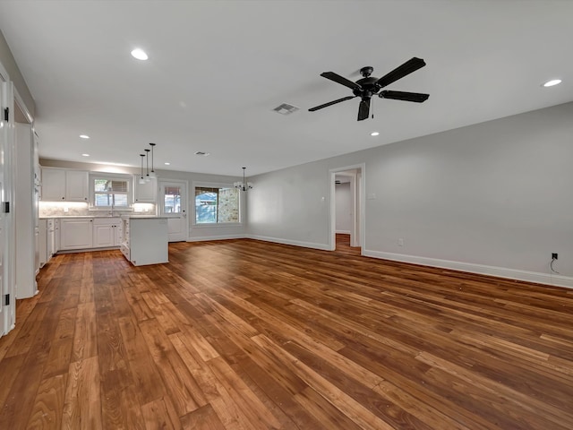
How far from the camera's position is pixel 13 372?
1.60 metres

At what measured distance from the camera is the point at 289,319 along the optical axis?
94.3 inches

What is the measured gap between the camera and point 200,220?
9.06 meters

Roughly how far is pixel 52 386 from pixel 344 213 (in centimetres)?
1056

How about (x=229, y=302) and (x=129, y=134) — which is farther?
(x=129, y=134)

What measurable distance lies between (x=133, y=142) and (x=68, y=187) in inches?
122

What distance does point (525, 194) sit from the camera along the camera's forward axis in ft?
12.2

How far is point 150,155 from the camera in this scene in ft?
20.4

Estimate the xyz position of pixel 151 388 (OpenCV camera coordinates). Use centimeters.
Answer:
(-80, 103, 146)

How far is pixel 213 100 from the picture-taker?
3.19 meters

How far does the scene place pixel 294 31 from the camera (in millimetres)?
1994

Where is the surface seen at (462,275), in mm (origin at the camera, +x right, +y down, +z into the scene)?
(2884, 991, 4020)

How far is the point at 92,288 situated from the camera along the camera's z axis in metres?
3.43

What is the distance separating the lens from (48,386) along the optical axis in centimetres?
147

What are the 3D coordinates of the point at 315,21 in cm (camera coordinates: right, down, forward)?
(22, -149, 188)

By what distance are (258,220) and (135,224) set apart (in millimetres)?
4775

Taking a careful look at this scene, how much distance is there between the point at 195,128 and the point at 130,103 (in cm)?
110

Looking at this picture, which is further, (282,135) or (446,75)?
(282,135)

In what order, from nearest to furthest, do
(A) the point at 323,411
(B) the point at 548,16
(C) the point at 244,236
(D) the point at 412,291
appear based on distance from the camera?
(A) the point at 323,411 < (B) the point at 548,16 < (D) the point at 412,291 < (C) the point at 244,236

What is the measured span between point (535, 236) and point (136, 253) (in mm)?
6801

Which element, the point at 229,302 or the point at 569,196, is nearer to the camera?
the point at 229,302

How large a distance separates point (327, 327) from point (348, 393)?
816mm

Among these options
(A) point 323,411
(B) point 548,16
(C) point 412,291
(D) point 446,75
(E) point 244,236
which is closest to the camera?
(A) point 323,411
